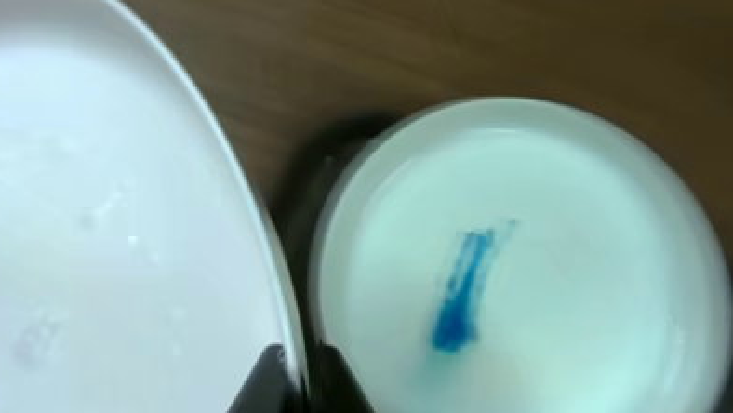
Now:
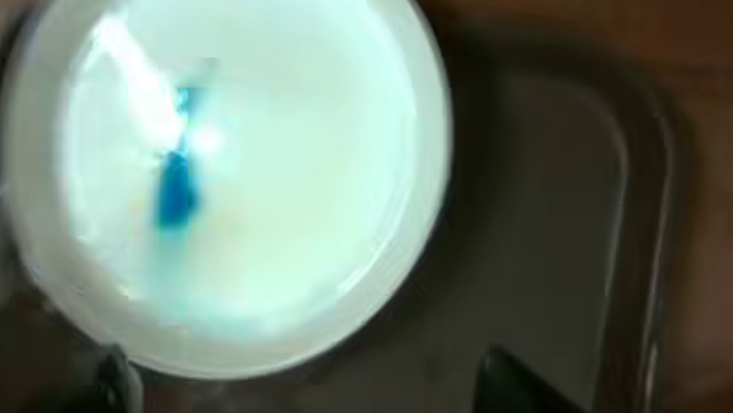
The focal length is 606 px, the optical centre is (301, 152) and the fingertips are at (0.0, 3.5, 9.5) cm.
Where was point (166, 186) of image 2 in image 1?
[448, 314]
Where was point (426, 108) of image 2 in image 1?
[693, 341]
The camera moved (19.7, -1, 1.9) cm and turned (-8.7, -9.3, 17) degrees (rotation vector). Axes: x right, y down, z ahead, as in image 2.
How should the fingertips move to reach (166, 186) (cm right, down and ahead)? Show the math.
Same point in image 1: (448, 314)
Lens distortion: small
With the camera's turn undone = (448, 314) rotated by (8.7, 9.3, -17) degrees = (581, 160)
Shift in x = 581 - 166 = 415 px
Pixels from centre = 581 - 301 = 280 px
Depth = (focal length * move right - pixels from centre * move ahead) / shift = (606 * 19.7 - 280 * 1.9) / 415 = (11938.2 - 532) / 415 = 11406.2 / 415 = 27.5 cm
Right of the camera = (x - centre x) * depth / focal length = (166 - 301) * 27.5 / 606 = -6.1 cm
Down from the camera = (y - centre y) * depth / focal length = (186 - 152) * 27.5 / 606 = 1.5 cm
Offset = (right, down, depth) - fingertips = (-6.1, 1.5, 27.5) - (0.0, 3.5, 9.5) = (-6.1, -2.0, 18.0) cm
Between the fingers? no
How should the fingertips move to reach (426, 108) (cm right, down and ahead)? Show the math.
Same point in image 1: (693, 341)
Lens distortion: small
With the camera's turn undone = (693, 341) rotated by (8.7, 9.3, -17) degrees = (869, 113)
Shift in x = 869 - 426 = 443 px
Pixels from centre = 869 - 301 = 568 px
Depth = (focal length * move right - pixels from centre * move ahead) / shift = (606 * 19.7 - 568 * 1.9) / 443 = (11938.2 - 1079.2) / 443 = 10859 / 443 = 24.5 cm
Right of the camera = (x - centre x) * depth / focal length = (426 - 301) * 24.5 / 606 = 5.1 cm
Down from the camera = (y - centre y) * depth / focal length = (108 - 152) * 24.5 / 606 = -1.8 cm
Offset = (right, down, depth) - fingertips = (5.1, -1.8, 24.5) - (0.0, 3.5, 9.5) = (5.1, -5.3, 15.0) cm
Between the fingers? no
